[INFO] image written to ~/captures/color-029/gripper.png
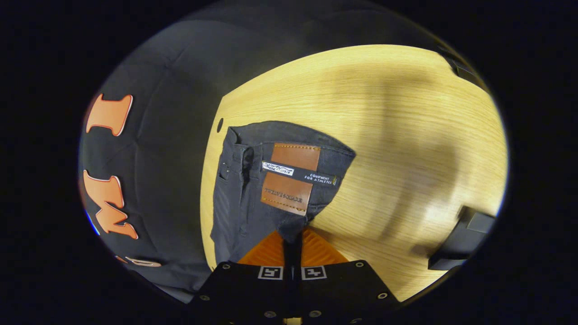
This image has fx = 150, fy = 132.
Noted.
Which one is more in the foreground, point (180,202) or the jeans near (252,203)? The jeans near (252,203) are closer to the camera.
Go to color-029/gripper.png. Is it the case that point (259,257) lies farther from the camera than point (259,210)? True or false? false
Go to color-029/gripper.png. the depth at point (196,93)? Roughly 398 mm.
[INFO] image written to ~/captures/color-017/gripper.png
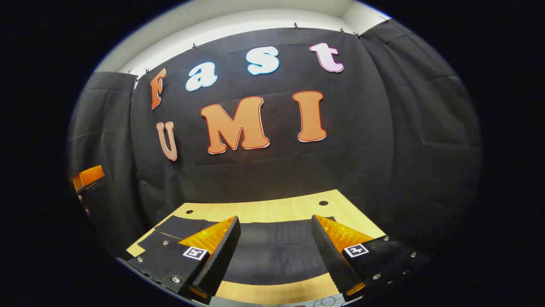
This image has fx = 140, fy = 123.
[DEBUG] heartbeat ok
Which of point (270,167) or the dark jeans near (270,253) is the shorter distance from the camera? The dark jeans near (270,253) are closer.
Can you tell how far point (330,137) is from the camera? 736 mm from the camera.
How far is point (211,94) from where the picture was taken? I'd estimate 681 mm.
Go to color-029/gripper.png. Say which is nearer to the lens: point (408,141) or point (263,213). Point (408,141).
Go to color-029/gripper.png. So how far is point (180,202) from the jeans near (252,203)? Around 529 mm, point to point.
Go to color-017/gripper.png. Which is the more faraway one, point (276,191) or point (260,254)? The more distant is point (276,191).
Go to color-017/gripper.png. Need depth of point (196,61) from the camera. The camera is 630 mm from point (196,61).
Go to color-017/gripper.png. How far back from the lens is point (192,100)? 691 mm.
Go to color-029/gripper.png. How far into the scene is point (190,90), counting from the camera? 369 mm or so.
